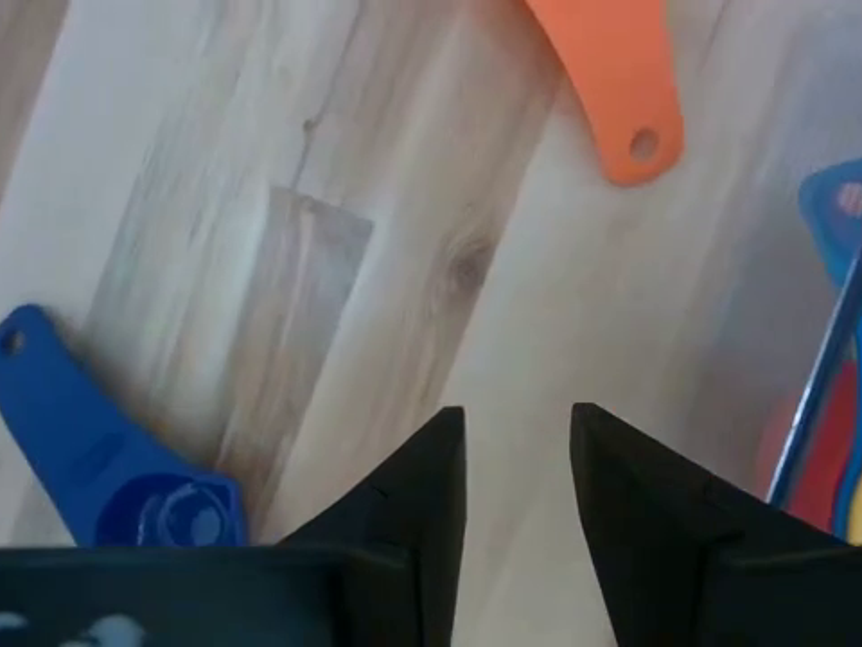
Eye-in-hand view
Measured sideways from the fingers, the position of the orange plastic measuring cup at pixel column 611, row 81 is 1.5 inches to the right.
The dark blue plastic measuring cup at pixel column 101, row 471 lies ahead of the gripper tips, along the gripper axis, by 2.7 inches.
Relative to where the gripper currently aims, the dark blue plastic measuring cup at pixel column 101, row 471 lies 5.2 inches to the left and 2.2 inches down.
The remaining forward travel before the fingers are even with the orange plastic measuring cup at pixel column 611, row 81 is 4.2 inches.
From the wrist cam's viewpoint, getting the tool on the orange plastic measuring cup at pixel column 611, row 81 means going up.
